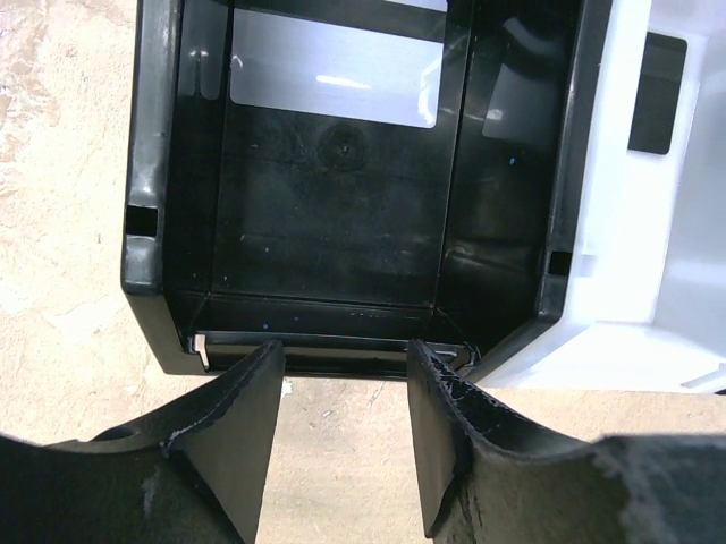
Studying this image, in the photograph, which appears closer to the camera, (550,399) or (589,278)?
(589,278)

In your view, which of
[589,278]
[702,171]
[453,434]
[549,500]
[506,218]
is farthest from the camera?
[702,171]

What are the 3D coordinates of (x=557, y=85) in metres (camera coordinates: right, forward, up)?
(0.056, 0.129, 0.056)

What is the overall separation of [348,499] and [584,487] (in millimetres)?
196

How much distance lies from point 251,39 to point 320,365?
129mm

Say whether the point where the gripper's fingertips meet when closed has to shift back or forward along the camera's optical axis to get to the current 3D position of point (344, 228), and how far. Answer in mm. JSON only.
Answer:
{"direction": "forward", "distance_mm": 41}

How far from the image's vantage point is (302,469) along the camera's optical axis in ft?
0.670

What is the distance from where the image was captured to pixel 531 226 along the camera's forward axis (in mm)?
136

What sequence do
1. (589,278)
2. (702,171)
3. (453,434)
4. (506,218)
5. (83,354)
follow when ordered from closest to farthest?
(453,434) < (589,278) < (506,218) < (83,354) < (702,171)

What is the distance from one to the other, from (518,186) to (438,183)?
5.3 cm

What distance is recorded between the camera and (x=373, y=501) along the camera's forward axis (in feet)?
0.701

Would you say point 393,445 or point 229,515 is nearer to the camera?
point 229,515

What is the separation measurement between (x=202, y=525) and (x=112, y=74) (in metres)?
0.167

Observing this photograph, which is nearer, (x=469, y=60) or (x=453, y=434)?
(x=453, y=434)

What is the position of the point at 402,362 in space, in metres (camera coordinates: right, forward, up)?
(0.013, 0.166, -0.032)

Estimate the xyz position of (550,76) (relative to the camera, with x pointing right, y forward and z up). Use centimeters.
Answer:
(5.5, 13.2, 6.0)

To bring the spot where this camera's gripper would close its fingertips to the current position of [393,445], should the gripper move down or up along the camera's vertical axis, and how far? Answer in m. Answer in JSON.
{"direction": "down", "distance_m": 0.057}

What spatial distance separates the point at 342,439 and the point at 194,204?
0.128 meters

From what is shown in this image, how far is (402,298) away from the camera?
0.201 m

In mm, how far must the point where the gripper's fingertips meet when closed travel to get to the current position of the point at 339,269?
52

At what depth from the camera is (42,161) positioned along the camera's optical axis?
16.6cm

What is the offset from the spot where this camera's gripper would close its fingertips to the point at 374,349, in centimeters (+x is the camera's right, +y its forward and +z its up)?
(1.0, 1.1, -0.2)

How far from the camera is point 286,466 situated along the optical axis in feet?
0.664

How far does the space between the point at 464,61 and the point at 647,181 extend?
0.359ft

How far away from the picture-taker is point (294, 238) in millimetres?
186

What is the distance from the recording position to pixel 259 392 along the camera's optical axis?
0.362ft

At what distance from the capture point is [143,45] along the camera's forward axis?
95 millimetres
